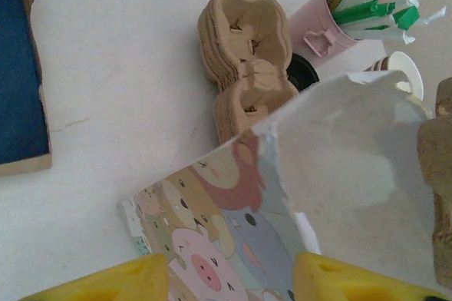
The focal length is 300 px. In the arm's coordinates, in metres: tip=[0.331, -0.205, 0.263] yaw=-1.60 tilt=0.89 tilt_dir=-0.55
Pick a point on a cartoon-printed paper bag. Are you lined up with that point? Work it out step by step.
Cartoon-printed paper bag: pixel (222, 219)
Spot straight below the gripper: (99, 253)
Error right in the image ~ 0.028 m
Error up in the image ~ 0.020 m
Image right, in the arm's axes = (cos(yaw), sin(yaw)) = (cos(-1.60), sin(-1.60)) = (-0.029, -1.000)
Image up, in the arm's axes = (-sin(yaw), cos(yaw)) = (1.000, -0.029)
Move = error right * image right + error up * image up = 0.028 * (-0.029, -1.000) + 0.020 * (1.000, -0.029) = (0.019, -0.029) m
Goal = tip + move = (0.331, -0.205) + (0.019, -0.029) = (0.350, -0.234) m
Length of the move = sqrt(0.019**2 + (-0.029)**2) = 0.035 m
Lined up (within 0.02 m)? 0.035 >= 0.02, so no
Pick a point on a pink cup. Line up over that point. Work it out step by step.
Pink cup: pixel (318, 38)
Spot straight below the gripper: (99, 253)
Error right in the image ~ 0.236 m
Error up in the image ~ 0.279 m
Image right, in the arm's axes = (cos(yaw), sin(yaw)) = (cos(-1.60), sin(-1.60)) = (-0.029, -1.000)
Image up, in the arm's axes = (-sin(yaw), cos(yaw)) = (1.000, -0.029)
Move = error right * image right + error up * image up = 0.236 * (-0.029, -1.000) + 0.279 * (1.000, -0.029) = (0.272, -0.244) m
Goal = tip + move = (0.331, -0.205) + (0.272, -0.244) = (0.603, -0.449) m
Length of the move = sqrt(0.272**2 + (-0.244)**2) = 0.365 m
Lined up before the move (within 0.02 m)? 0.365 >= 0.02, so no
